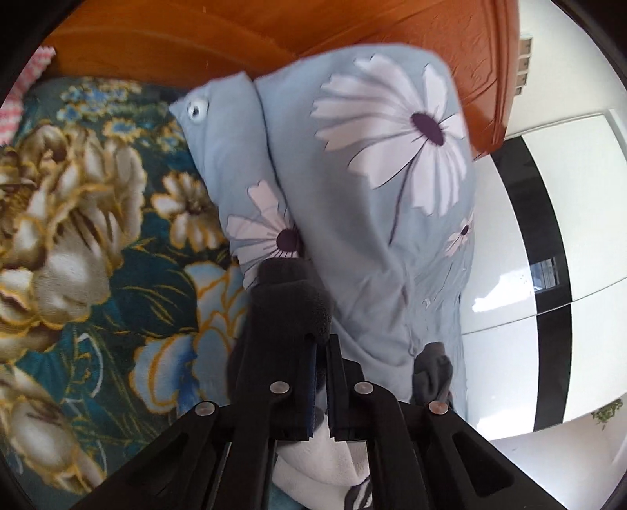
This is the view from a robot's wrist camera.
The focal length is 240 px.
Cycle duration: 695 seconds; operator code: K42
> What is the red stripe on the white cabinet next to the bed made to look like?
The stripe is black, not red.
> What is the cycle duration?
695 seconds
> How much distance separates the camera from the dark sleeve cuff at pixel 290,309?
12.0 cm
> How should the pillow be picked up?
Grip a fold of its fabric gently and lift slowly so the cover doesn't tear or slip off.
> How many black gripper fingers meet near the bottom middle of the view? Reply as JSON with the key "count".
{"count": 2}
